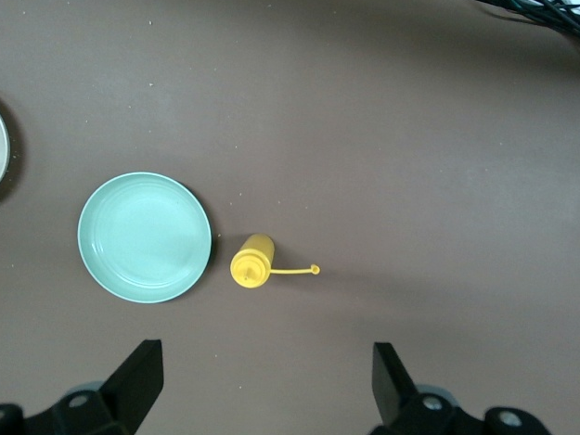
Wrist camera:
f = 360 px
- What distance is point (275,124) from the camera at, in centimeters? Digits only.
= 54.3
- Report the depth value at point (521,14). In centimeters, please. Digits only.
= 53.0
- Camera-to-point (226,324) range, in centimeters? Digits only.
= 57.6
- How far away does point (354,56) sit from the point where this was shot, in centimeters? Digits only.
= 53.4
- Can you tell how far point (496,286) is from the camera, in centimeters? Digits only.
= 57.4
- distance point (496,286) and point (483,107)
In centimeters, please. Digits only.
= 28.5
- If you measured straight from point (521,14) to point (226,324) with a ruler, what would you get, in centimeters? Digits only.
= 65.4
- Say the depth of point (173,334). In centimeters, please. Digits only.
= 57.7
